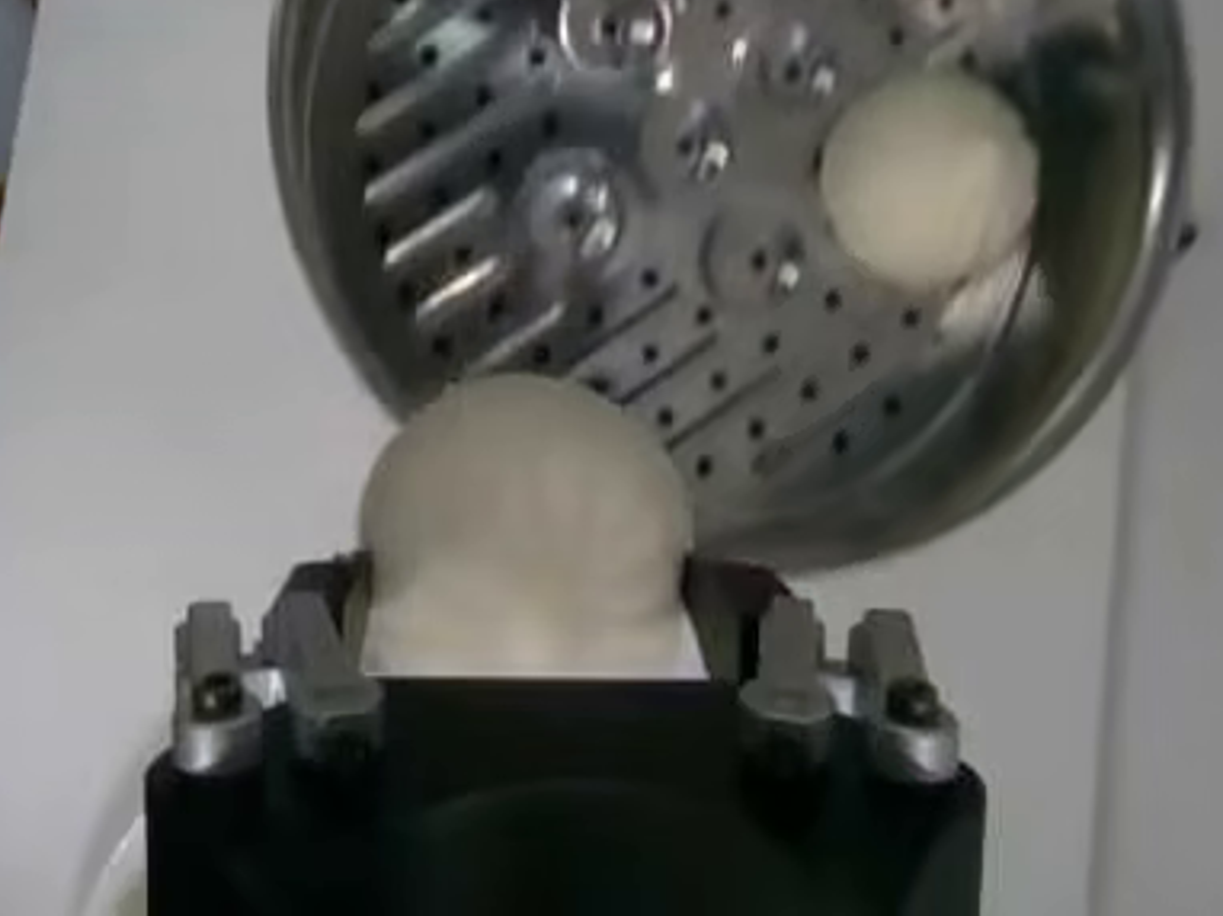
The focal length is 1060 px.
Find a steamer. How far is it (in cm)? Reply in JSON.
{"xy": [728, 123], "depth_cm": 39.5}
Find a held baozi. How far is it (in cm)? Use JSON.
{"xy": [523, 523], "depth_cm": 22.8}
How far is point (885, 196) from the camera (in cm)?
36.8
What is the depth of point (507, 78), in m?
0.388
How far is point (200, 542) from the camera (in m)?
0.514
